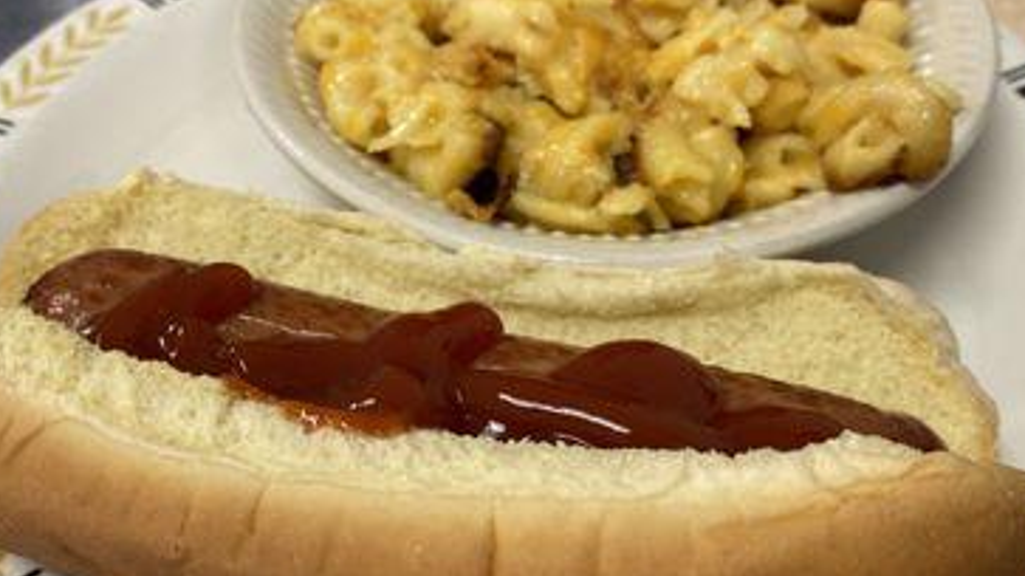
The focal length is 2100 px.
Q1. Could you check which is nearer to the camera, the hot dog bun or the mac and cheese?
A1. The hot dog bun.

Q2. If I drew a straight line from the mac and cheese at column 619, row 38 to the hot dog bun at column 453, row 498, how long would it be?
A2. About 11.8 cm.

